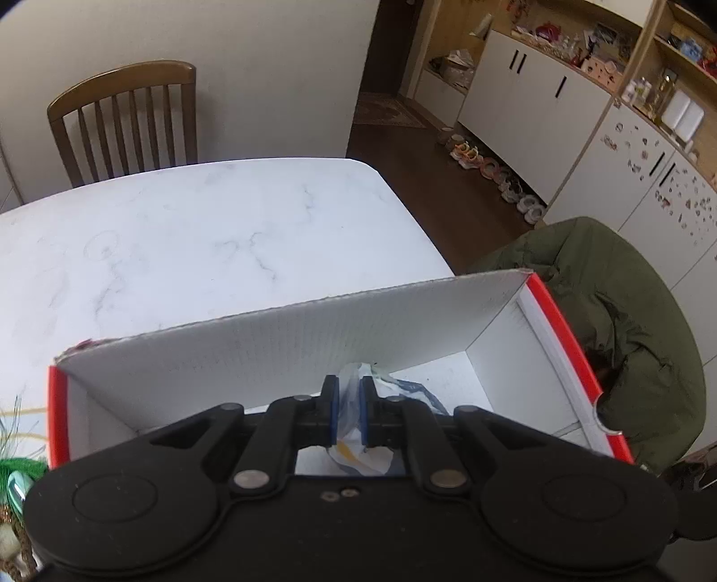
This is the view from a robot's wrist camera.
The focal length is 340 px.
How far into the scene is point [503, 68], counting from the camera?
1567 mm

is the wooden chair at [131, 116] nearer to camera compared to the marble bench at [180, 233]
Return a boolean.
False

Depth estimate for point [145, 387], please.
152 mm

What distance separates point [169, 199] from the camera?
328 mm

In this image, which is closer: point [528, 75] or point [580, 92]?
Point [580, 92]

Point [377, 80] or point [573, 90], farther from camera?
Point [377, 80]

